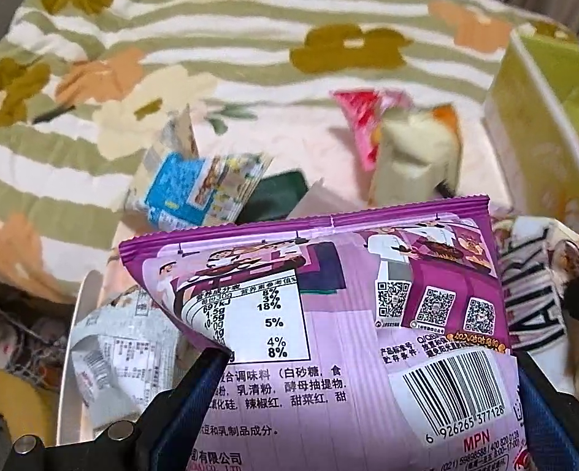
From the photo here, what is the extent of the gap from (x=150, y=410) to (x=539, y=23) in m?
1.431

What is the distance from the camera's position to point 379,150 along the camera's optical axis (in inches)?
10.61

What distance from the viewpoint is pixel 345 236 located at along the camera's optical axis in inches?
4.39

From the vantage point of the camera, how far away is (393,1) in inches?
33.93

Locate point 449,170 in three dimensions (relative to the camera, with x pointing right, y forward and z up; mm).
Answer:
(115, 255, 49)

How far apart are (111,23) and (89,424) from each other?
3.447 ft

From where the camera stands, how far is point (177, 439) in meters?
0.075

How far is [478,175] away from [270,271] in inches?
12.82

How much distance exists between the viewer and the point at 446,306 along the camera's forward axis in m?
0.097

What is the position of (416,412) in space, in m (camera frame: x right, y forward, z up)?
(0.030, 0.081, -0.044)

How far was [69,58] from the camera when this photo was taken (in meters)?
0.774

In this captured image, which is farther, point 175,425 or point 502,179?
point 502,179

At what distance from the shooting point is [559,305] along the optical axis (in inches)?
4.11

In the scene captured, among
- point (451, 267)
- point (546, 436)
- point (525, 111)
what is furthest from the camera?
point (525, 111)

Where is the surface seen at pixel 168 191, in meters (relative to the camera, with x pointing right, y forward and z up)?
(-0.088, 0.262, 0.031)

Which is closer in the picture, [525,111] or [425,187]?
[425,187]

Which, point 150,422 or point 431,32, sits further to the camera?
point 431,32

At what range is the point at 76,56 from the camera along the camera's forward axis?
2.601 ft

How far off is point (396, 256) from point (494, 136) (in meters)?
0.349

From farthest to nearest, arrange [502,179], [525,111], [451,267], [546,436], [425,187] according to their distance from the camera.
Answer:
[502,179]
[525,111]
[425,187]
[451,267]
[546,436]

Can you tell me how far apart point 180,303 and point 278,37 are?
84.4cm

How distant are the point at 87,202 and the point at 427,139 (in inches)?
23.06

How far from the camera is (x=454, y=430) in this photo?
79 mm
